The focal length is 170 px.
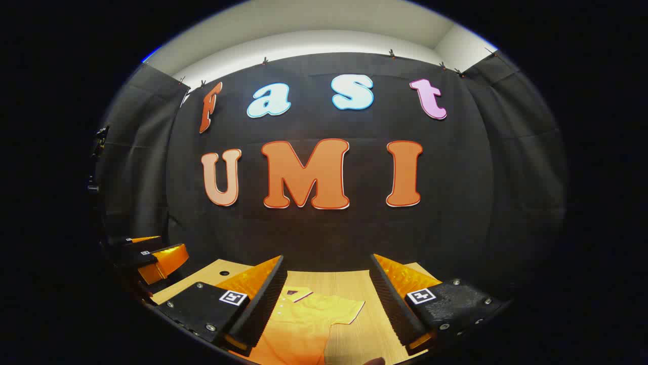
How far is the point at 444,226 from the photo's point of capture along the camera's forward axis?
605 mm

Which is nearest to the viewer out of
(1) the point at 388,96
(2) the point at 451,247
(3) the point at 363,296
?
(3) the point at 363,296

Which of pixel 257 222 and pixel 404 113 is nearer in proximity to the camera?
pixel 404 113

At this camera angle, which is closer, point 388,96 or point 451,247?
point 388,96

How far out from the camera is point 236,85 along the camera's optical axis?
57.7cm

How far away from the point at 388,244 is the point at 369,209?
8.29 inches

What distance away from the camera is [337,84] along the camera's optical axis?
54.7 cm

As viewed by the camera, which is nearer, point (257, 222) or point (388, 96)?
point (388, 96)

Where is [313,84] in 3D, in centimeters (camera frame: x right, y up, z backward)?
(-4.8, 48.7, -55.7)

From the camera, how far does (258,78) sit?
1.873 feet

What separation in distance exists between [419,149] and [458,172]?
250 millimetres

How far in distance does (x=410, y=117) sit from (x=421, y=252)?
695 millimetres

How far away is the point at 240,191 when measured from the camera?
63.8 cm

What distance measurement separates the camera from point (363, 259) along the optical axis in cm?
65.0

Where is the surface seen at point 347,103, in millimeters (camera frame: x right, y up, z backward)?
(88, 370, -559)

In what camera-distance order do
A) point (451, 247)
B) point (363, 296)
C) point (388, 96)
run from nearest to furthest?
point (363, 296) < point (388, 96) < point (451, 247)

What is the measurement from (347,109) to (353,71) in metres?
0.235

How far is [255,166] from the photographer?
61.9 centimetres

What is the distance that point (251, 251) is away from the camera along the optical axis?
67.9 centimetres

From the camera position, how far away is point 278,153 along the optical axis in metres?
0.601

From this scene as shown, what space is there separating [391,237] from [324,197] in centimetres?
34.8

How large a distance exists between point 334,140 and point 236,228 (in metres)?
0.620

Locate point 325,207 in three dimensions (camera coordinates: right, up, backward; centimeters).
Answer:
(0.3, -9.0, -62.1)
